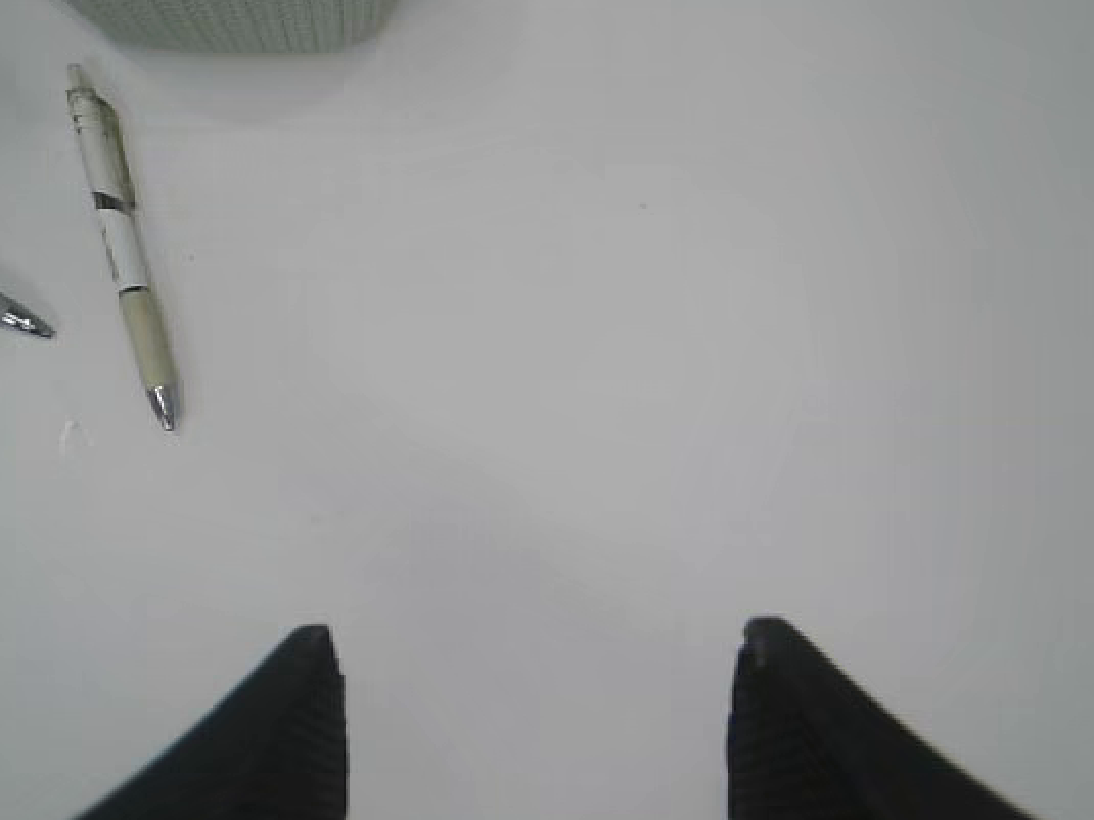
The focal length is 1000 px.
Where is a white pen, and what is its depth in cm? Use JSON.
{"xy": [93, 111], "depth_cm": 39.3}
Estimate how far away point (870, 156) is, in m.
0.440
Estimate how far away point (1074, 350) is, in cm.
43.9
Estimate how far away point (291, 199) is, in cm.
40.7
